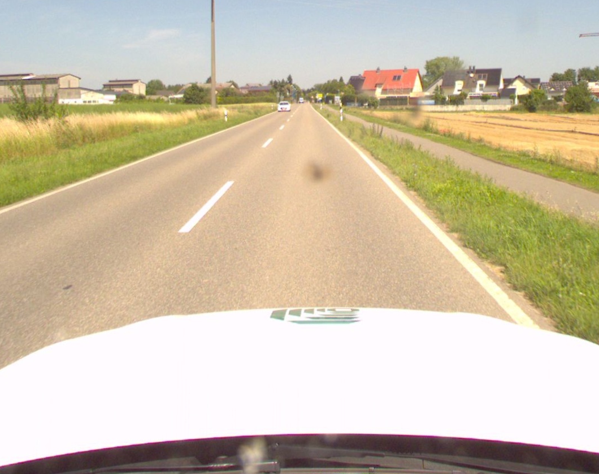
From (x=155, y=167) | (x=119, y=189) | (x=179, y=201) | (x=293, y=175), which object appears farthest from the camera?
(x=155, y=167)

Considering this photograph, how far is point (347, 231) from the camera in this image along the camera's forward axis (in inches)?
261

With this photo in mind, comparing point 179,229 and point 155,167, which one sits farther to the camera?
point 155,167

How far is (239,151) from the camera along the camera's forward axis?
16805 mm

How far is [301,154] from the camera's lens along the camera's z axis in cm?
1576

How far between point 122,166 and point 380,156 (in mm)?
6567

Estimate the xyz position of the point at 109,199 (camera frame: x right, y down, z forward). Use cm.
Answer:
(-307, -61, 899)

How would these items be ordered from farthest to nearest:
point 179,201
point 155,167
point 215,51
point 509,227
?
point 215,51, point 155,167, point 179,201, point 509,227

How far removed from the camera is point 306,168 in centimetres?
1247

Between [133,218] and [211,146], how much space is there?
470 inches

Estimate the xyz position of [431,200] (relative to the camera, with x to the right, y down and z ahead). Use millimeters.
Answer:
(1976, -548, 8291)

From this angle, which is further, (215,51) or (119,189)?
(215,51)

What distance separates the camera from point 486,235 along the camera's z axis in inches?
233

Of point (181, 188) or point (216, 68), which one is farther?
point (216, 68)

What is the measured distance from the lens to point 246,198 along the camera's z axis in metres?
8.79

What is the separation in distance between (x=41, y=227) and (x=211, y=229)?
223cm

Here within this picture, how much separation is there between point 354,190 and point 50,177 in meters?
6.28

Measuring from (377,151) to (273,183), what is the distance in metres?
5.81

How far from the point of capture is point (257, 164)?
13.4 metres

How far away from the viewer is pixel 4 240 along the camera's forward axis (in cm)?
663

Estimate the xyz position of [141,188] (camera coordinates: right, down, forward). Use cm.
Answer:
(-286, -88, 1004)

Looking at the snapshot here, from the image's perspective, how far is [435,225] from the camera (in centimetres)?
692

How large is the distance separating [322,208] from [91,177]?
6.20 metres
